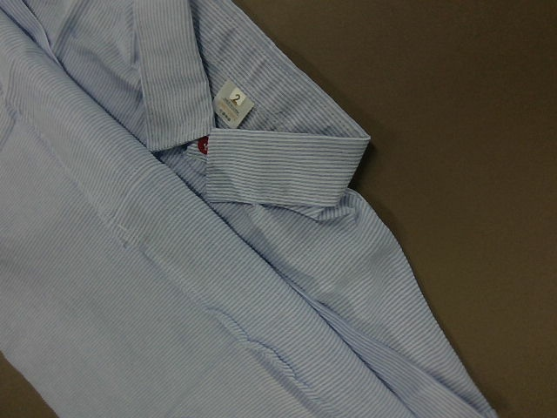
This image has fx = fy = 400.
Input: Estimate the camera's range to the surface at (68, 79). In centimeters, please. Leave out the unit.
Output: 30.2
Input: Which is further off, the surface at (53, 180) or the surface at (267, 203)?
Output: surface at (53, 180)
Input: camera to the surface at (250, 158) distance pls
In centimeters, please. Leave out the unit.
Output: 27.1
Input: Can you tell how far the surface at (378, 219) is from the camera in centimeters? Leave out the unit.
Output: 25.7
